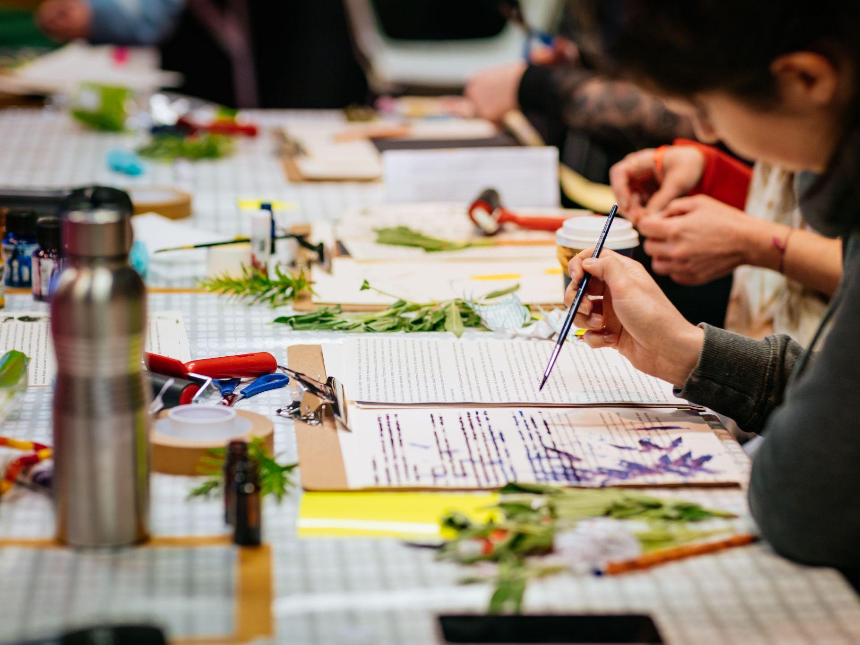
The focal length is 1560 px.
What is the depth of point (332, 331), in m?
1.460
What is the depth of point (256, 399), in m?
1.270
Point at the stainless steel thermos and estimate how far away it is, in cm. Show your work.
Pixel: (99, 376)
Opposite edges: (97, 191), (103, 545)
Apparent span = sqrt((103 - 97)^2 + (545 - 191)^2) = 354 px
Actual span: about 22.4 cm
Distance = focal length * actual span / apparent span = 1560 * 22.4 / 354 = 98.7 cm
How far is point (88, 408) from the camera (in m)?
0.979
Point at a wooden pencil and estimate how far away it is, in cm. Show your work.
Pixel: (677, 554)
Opposite edges: (602, 571), (757, 537)
Apparent span = sqrt((757 - 602)^2 + (571 - 537)^2) = 159 px
Actual span: about 10.6 cm
Distance = focal length * actual span / apparent span = 1560 * 10.6 / 159 = 104.0 cm
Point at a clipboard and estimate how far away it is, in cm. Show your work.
Pixel: (330, 449)
Opposite edges: (295, 429), (733, 484)
Apparent span = sqrt((733 - 295)^2 + (484 - 429)^2) = 441 px
Actual span: about 33.0 cm
Distance = focal length * actual span / apparent span = 1560 * 33.0 / 441 = 116.7 cm
